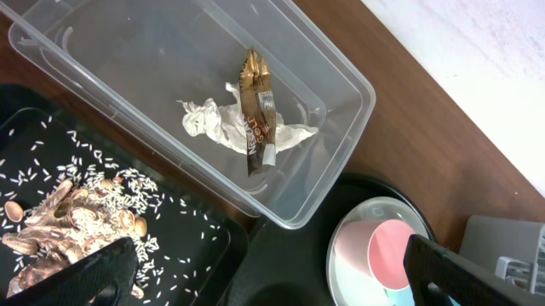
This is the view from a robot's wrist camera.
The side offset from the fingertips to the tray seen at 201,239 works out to 8.1 centimetres to the left.
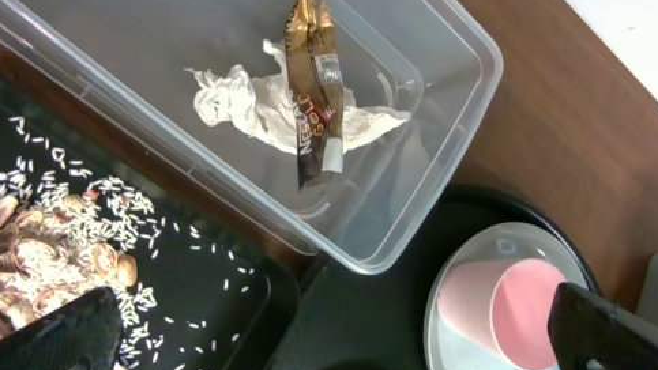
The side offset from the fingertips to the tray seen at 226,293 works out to 7.9 centimetres to the left.
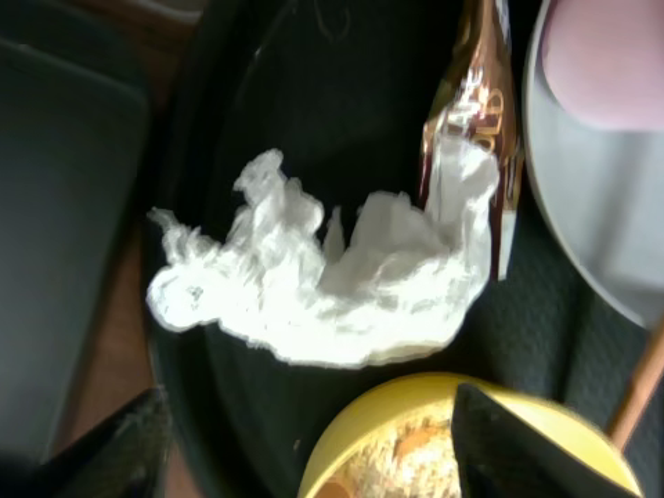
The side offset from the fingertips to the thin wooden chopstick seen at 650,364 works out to 13.0 centimetres to the right.
